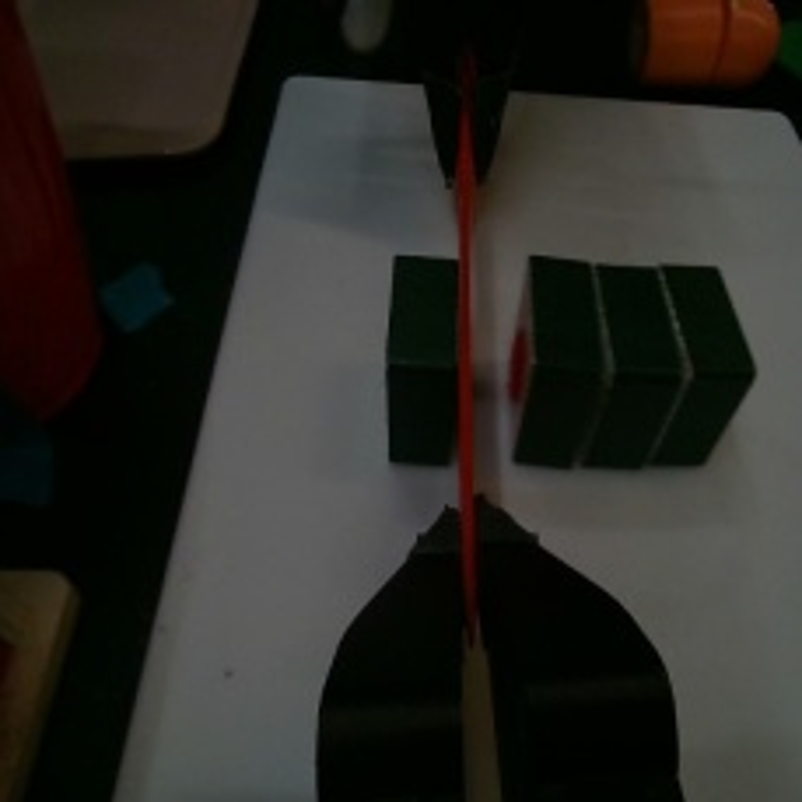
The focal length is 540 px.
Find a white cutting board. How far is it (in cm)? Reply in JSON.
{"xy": [761, 576], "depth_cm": 15.7}
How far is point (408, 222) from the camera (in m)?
0.215
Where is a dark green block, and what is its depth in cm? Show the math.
Location: (422, 348)
Endpoints: (386, 360), (457, 360)
Apparent span = 457 - 386 = 71 px
True span: about 1.8 cm
Distance from the camera = focal length * true span / apparent span = 540 * 1.8 / 71 = 13.7 cm
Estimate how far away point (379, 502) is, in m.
0.159
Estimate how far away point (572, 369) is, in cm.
14.1
